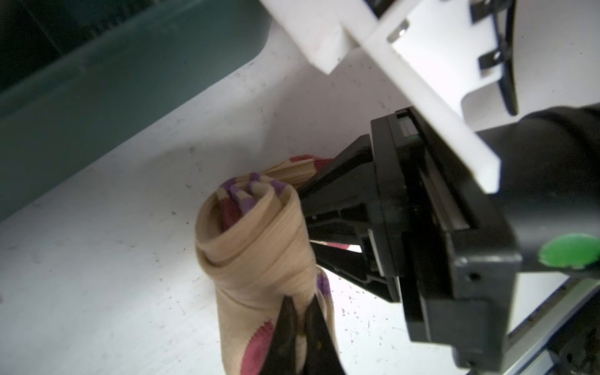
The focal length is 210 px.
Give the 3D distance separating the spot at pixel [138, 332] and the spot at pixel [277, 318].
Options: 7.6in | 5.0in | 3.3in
5.0in

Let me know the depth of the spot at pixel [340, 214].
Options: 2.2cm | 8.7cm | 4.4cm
8.7cm

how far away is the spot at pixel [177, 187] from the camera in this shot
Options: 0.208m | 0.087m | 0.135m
0.135m

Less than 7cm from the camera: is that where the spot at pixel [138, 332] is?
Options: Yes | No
No

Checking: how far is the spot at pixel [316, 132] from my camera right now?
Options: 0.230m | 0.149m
0.149m

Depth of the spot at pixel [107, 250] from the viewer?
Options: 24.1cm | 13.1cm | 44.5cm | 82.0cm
13.1cm

